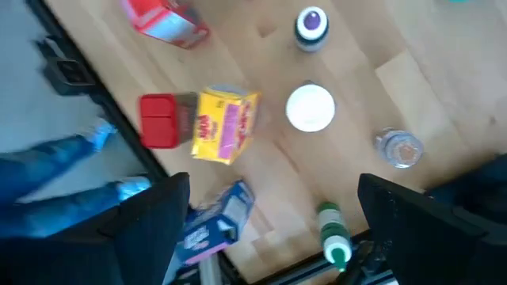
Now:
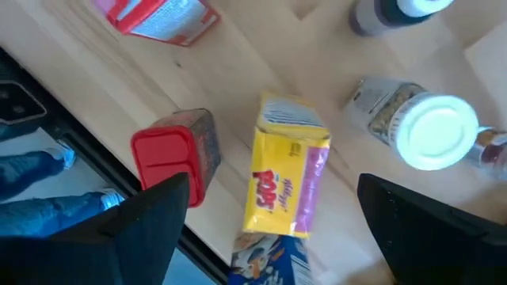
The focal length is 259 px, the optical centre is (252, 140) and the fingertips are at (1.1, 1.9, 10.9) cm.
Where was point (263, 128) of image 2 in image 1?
[205, 91]
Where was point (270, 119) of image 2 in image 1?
[212, 88]
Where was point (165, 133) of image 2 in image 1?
[159, 97]
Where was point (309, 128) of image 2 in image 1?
[231, 94]
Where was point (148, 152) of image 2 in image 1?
[146, 107]
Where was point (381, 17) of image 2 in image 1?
[297, 38]
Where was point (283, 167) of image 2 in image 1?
[213, 114]
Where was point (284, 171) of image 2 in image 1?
[214, 116]
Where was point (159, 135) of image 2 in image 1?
[155, 98]
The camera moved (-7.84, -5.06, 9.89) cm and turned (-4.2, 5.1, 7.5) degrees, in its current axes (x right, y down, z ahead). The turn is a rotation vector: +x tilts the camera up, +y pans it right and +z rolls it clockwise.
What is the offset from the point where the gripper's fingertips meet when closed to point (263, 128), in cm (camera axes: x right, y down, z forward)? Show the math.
Same point in image 1: (205, 91)
Lens distortion: small
With the camera's turn undone = (205, 91) rotated by (4.2, -5.1, -7.5) degrees = (172, 78)
Parallax in x = 172 - 263 = -91 px
Pixels from centre = 172 - 252 = -80 px
Depth = (focal length × move right - pixels from centre × move ahead) / parallax = (259 × (-7.84) - (-80) × 9.89) / (-91) = (-2030.56 - (-791.2)) / (-91) = -1239.36 / (-91) = 13.6 cm
Right of the camera = (x - centre x) × depth / focal length = (263 - 252) × 13.6 / 259 = 0.6 cm
Down from the camera = (y - centre y) × depth / focal length = (128 - 140) × 13.6 / 259 = -0.6 cm
From the fingertips = (right, down, depth) - fingertips = (0.6, -0.6, 13.6) - (1.1, 1.9, 10.9) = (-0.5, -2.5, 2.7) cm
If I closed now, would that point be between the fingertips? no
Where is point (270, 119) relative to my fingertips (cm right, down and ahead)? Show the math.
Same point in image 1: (212, 88)
Lens distortion: small
With the camera's turn undone = (212, 88) rotated by (4.2, -5.1, -7.5) degrees = (179, 74)
Parallax in x = 179 - 270 = -91 px
Pixels from centre = 179 - 252 = -73 px
Depth = (focal length × move right - pixels from centre × move ahead) / parallax = (259 × (-7.84) - (-73) × 9.89) / (-91) = (-2030.56 - (-721.97)) / (-91) = -1308.59 / (-91) = 14.4 cm
Right of the camera = (x - centre x) × depth / focal length = (270 - 252) × 14.4 / 259 = 1.0 cm
Down from the camera = (y - centre y) × depth / focal length = (119 - 140) × 14.4 / 259 = -1.2 cm
From the fingertips = (right, down, depth) - fingertips = (1.0, -1.2, 14.4) - (1.1, 1.9, 10.9) = (-0.1, -3.1, 3.5) cm
If I closed now, would that point be between the fingertips? no
